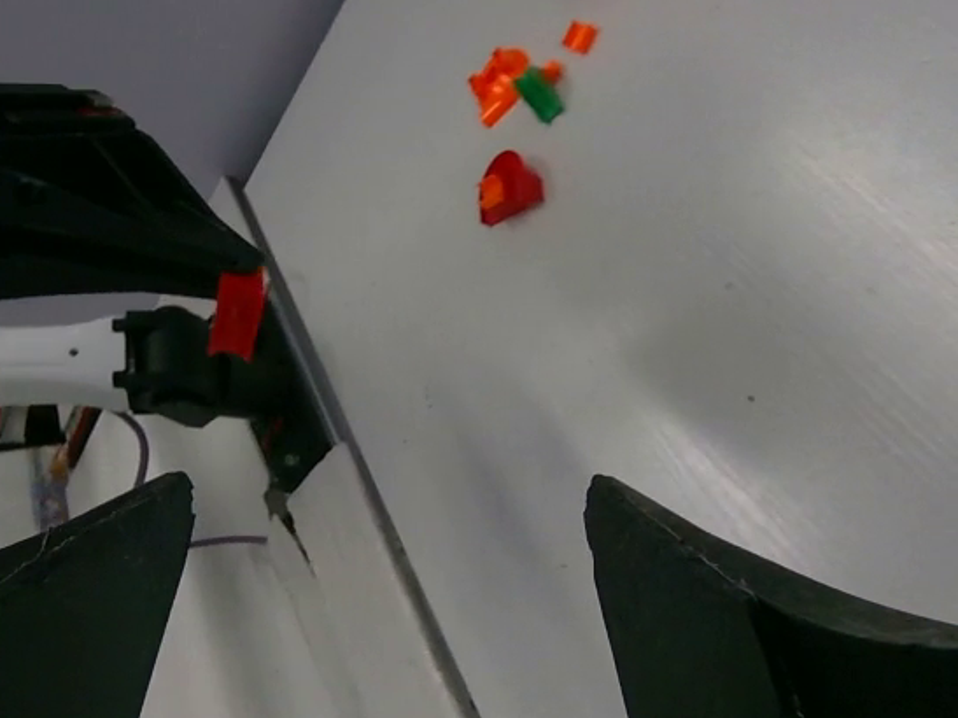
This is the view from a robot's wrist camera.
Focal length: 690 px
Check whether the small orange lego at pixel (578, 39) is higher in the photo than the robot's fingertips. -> yes
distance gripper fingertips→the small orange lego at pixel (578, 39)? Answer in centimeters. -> approximately 39.1 cm
